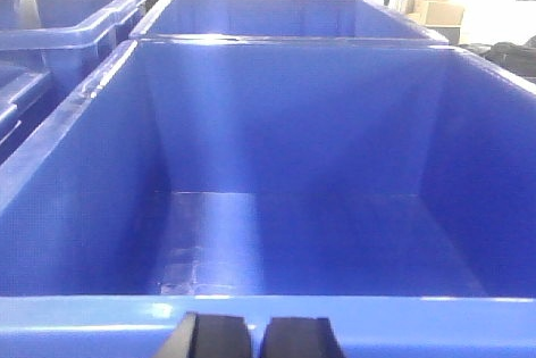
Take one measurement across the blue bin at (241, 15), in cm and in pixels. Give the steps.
True size ≈ 34.4 cm
Endpoints: (147, 14), (407, 18)
Apparent size = sqrt((407 - 147)^2 + (18 - 14)^2) = 260 px
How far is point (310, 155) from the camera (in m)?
0.623
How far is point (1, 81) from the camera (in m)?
0.471
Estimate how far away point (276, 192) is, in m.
0.641
